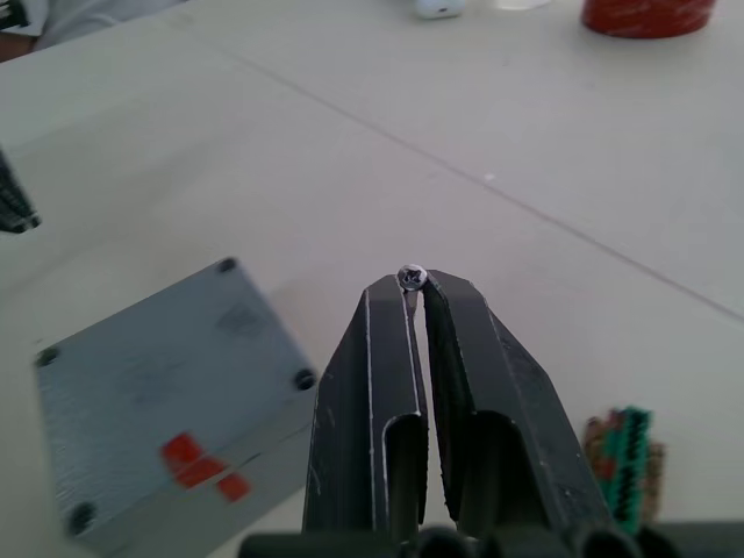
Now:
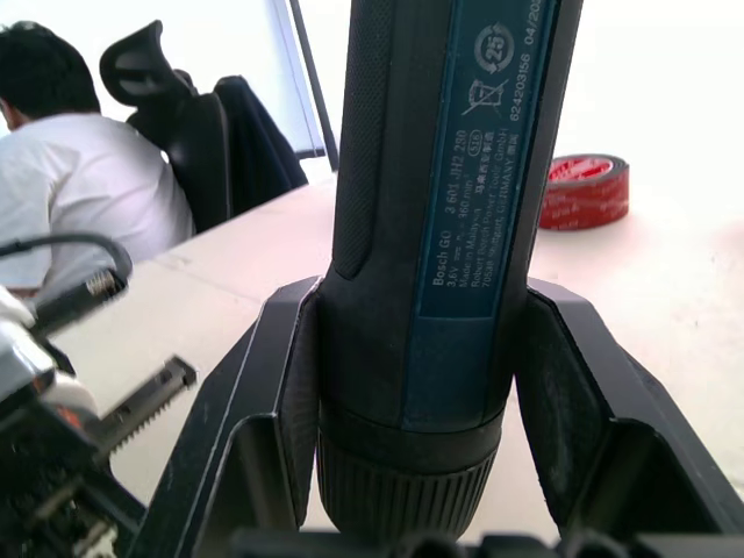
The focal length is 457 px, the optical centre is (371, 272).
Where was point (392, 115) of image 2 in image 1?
moved
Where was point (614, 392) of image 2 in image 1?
on the gripper
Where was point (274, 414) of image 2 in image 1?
on the gripper
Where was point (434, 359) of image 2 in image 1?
moved
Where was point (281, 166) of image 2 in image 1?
out of view
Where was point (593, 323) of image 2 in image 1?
on the gripper
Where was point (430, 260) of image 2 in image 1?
moved
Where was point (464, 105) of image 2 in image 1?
out of view
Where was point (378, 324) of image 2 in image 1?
moved
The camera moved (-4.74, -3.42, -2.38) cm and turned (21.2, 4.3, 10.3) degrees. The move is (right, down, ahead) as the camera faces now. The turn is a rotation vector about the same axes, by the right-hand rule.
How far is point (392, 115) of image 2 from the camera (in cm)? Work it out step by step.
Match in image 1: it moved, so can't triangulate
Depth ≈ 6.4 cm
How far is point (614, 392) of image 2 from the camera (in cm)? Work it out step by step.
Match in image 1: it moves with the camera, so can't triangulate
Depth ≈ 5.9 cm
